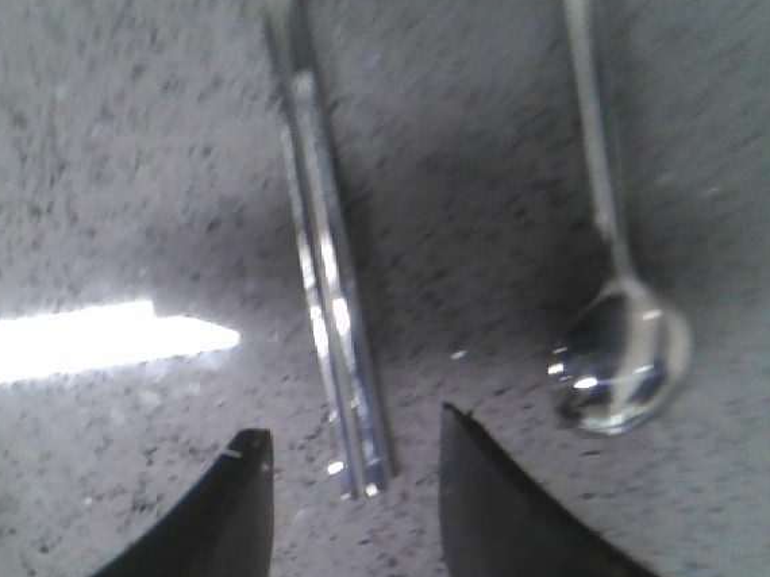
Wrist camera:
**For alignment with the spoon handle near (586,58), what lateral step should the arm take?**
58 millimetres right, approximately.

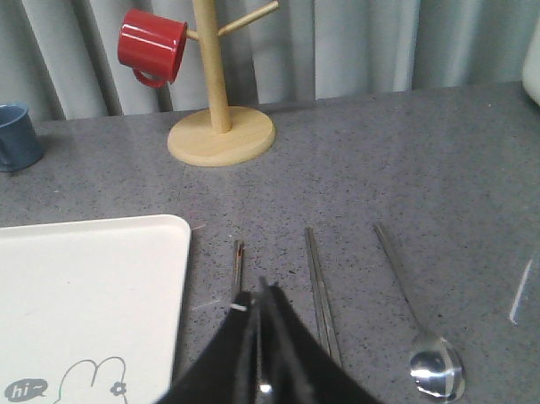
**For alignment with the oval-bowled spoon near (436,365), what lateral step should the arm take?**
128 millimetres right, approximately.

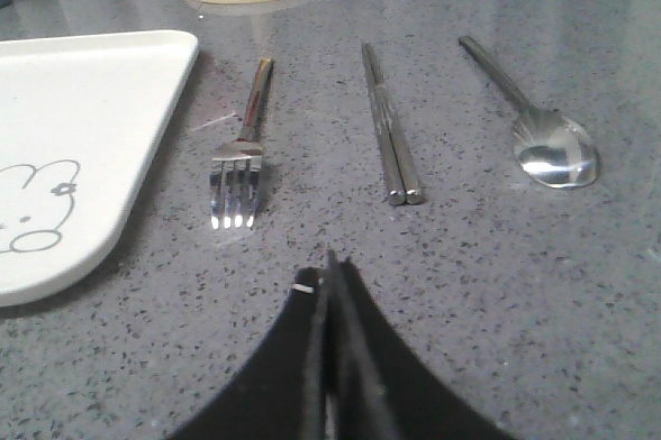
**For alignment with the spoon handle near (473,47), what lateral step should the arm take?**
99 millimetres right, approximately.

